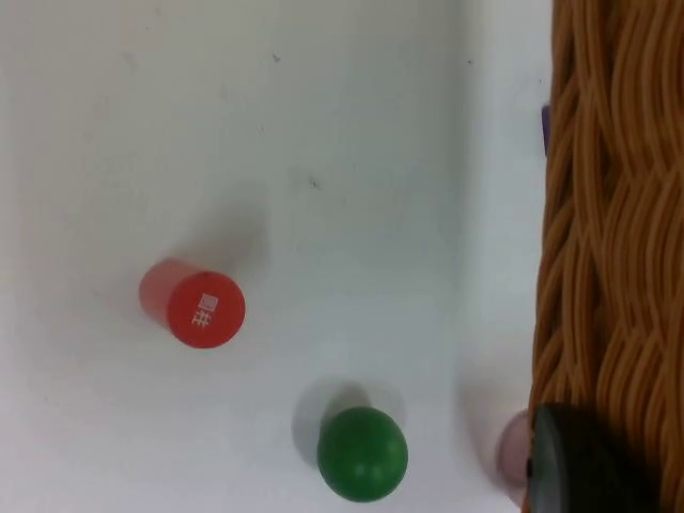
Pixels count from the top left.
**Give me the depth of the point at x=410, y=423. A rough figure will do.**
0.36 meters

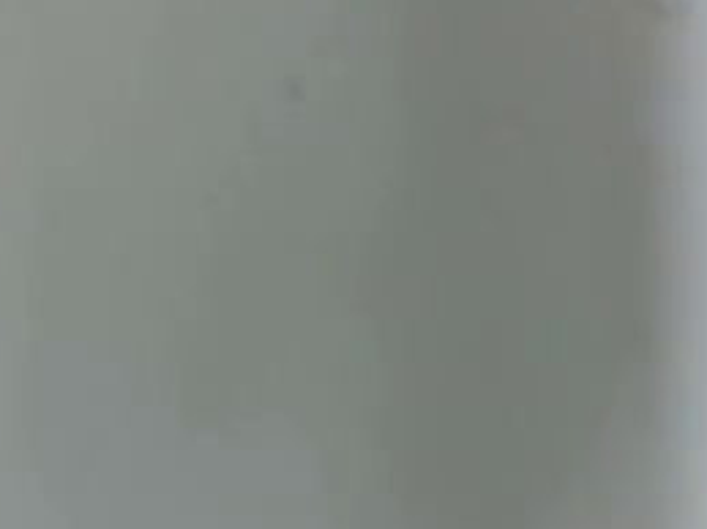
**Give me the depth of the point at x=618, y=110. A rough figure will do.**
0.34 meters

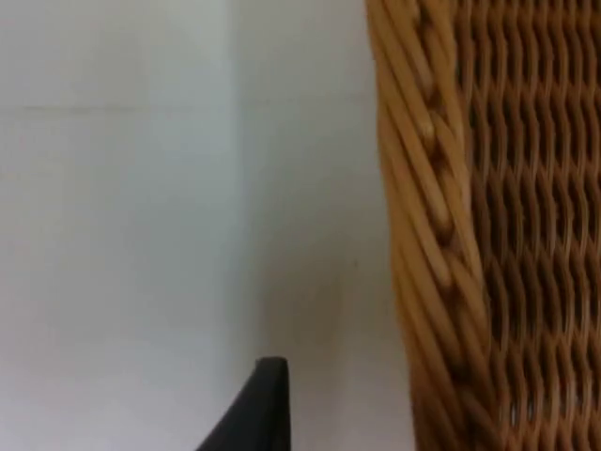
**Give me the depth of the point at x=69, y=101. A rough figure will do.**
0.15 meters

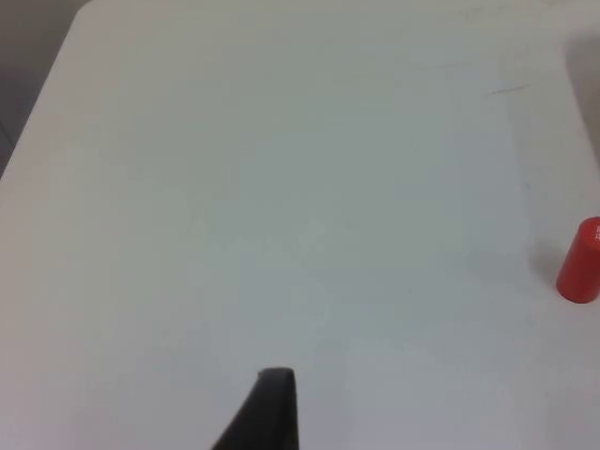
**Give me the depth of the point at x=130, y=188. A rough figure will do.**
0.55 meters

